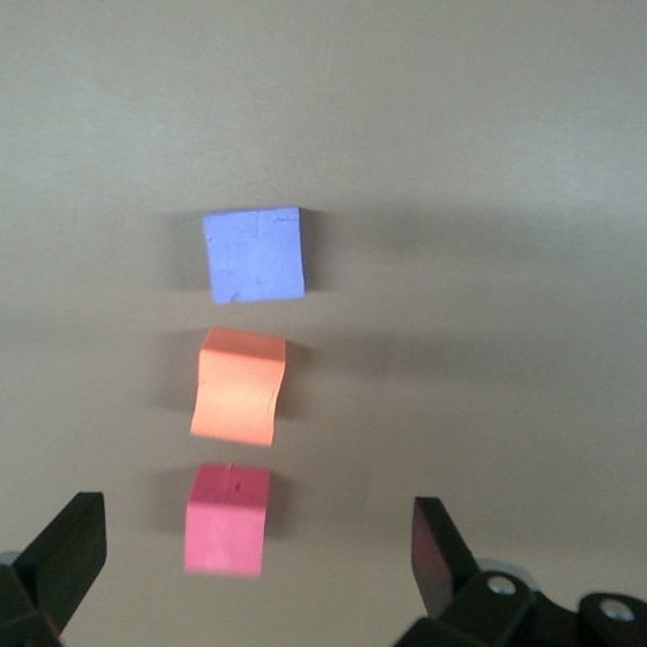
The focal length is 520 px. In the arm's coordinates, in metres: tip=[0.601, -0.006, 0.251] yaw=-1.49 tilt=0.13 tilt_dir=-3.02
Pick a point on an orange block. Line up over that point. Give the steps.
Orange block: pixel (241, 364)
Where the gripper would land: (276, 344)
Offset right in the image: about -0.024 m
Offset up in the image: about -0.006 m
Image right, in the arm's axes = (cos(yaw), sin(yaw)) = (cos(-1.49), sin(-1.49)) = (0.081, -0.997)
Image up, in the arm's axes = (-sin(yaw), cos(yaw)) = (0.997, 0.081)
Move = offset right * image right + offset up * image up = -0.024 * (0.081, -0.997) + (-0.006) * (0.997, 0.081) = (-0.008, 0.023) m
Goal = tip + move = (0.601, -0.006) + (-0.008, 0.023) = (0.593, 0.017) m
Length of the move = sqrt((-0.008)^2 + 0.023^2) = 0.024 m
Lined up before moving (within 0.02 m)? 0.024 >= 0.02, so no
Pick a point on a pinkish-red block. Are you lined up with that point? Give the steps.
Pinkish-red block: pixel (227, 506)
Where the gripper would land: (276, 344)
Offset right in the image: about -0.041 m
Offset up in the image: about -0.118 m
Image right, in the arm's axes = (cos(yaw), sin(yaw)) = (cos(-1.49), sin(-1.49)) = (0.081, -0.997)
Image up, in the arm's axes = (-sin(yaw), cos(yaw)) = (0.997, 0.081)
Move = offset right * image right + offset up * image up = -0.041 * (0.081, -0.997) + (-0.118) * (0.997, 0.081) = (-0.121, 0.031) m
Goal = tip + move = (0.601, -0.006) + (-0.121, 0.031) = (0.480, 0.025) m
Length of the move = sqrt((-0.121)^2 + 0.031^2) = 0.125 m
Lined up (within 0.02 m)? 0.125 >= 0.02, so no
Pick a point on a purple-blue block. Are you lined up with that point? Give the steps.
Purple-blue block: pixel (254, 245)
Where the gripper would land: (276, 344)
Offset right in the image: about -0.012 m
Offset up in the image: about 0.076 m
Image right, in the arm's axes = (cos(yaw), sin(yaw)) = (cos(-1.49), sin(-1.49)) = (0.081, -0.997)
Image up, in the arm's axes = (-sin(yaw), cos(yaw)) = (0.997, 0.081)
Move = offset right * image right + offset up * image up = -0.012 * (0.081, -0.997) + 0.076 * (0.997, 0.081) = (0.075, 0.018) m
Goal = tip + move = (0.601, -0.006) + (0.075, 0.018) = (0.676, 0.012) m
Length of the move = sqrt(0.075^2 + 0.018^2) = 0.077 m
Lined up (within 0.02 m)? 0.077 >= 0.02, so no
